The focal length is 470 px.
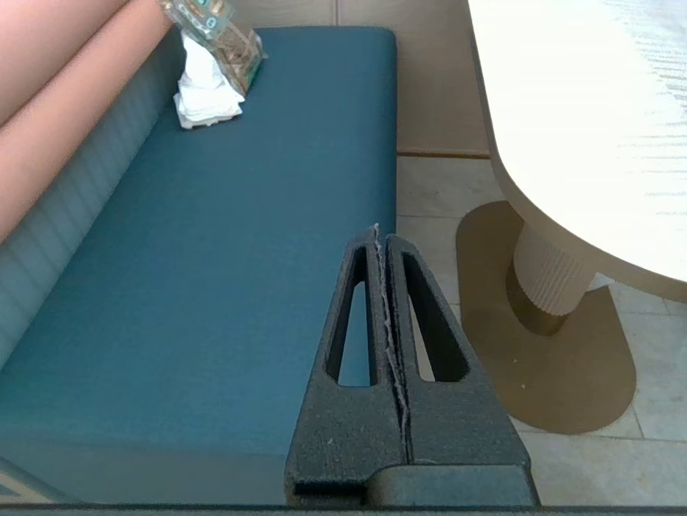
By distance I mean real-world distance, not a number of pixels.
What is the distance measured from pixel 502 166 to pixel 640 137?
14.0 cm

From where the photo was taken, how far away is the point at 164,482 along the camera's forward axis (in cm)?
59.7

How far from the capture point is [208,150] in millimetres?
892

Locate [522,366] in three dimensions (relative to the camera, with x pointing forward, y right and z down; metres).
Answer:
(1.065, 0.407, 0.248)

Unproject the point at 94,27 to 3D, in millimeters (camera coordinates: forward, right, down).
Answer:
(714, -386, -356)

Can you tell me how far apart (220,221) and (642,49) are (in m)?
0.612

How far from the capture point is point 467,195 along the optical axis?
4.919 ft

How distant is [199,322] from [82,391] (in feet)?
0.522

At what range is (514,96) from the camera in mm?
471

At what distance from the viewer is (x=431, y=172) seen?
1579 mm

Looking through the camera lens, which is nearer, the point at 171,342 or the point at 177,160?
the point at 171,342

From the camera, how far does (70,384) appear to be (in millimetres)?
560

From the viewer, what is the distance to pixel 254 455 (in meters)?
0.510

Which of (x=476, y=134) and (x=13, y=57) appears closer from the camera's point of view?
(x=13, y=57)

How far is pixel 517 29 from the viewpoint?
1.912 ft

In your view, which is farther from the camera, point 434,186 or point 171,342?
point 434,186

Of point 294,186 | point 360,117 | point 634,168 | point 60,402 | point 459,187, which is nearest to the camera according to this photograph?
point 634,168

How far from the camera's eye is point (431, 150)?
5.443 ft

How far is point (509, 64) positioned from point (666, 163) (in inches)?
8.00

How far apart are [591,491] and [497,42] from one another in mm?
857

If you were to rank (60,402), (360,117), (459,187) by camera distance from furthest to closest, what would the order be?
(459,187) > (360,117) > (60,402)

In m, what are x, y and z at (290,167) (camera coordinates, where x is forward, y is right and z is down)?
(0.849, -0.097, -0.164)
